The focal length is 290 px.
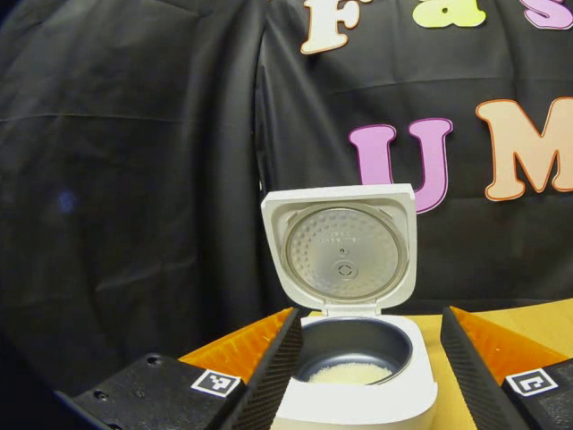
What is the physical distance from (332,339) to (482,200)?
53.9 centimetres

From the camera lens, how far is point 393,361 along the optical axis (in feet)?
1.359

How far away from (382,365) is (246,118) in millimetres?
831

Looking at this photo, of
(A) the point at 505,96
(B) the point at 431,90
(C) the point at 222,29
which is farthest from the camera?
(C) the point at 222,29

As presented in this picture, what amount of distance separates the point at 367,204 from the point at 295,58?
29.63 inches

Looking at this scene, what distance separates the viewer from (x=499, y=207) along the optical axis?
0.588 m

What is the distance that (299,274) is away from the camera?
490 mm

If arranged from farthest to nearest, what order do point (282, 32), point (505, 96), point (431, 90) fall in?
point (282, 32)
point (431, 90)
point (505, 96)

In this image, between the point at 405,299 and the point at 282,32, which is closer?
the point at 405,299

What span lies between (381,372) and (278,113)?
83.8 cm

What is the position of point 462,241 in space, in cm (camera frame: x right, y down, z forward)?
(46.6, 9.4, 66.3)

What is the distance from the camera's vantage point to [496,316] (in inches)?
20.36

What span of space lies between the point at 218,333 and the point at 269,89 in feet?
2.810

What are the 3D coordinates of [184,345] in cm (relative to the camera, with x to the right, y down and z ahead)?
(-29.6, 38.7, 65.7)

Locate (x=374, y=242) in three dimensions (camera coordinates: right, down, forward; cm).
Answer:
(13.2, 4.9, 41.5)

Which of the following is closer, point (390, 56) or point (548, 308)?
point (548, 308)

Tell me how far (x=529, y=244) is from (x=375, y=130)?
57.6 cm

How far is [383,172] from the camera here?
76.2cm

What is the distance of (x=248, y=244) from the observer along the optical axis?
34.33 inches

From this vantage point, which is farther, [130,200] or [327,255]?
[130,200]

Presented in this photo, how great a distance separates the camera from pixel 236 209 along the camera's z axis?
853 mm

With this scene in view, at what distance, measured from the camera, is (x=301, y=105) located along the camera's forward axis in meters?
0.872

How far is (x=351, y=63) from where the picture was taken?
75.8 cm
